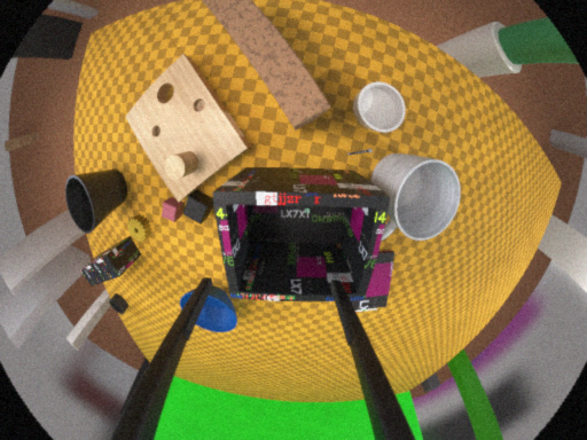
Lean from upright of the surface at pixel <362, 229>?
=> Approx. 0°
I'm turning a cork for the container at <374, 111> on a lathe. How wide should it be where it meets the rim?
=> Approx. 46 mm
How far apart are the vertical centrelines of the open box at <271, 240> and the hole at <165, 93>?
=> Approx. 203 mm
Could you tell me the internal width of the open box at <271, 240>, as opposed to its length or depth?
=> Approx. 79 mm
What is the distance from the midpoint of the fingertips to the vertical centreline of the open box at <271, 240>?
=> Approx. 18 mm
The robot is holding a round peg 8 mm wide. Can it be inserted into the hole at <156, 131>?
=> Yes
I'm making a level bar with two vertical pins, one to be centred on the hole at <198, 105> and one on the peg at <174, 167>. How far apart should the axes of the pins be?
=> Approx. 61 mm
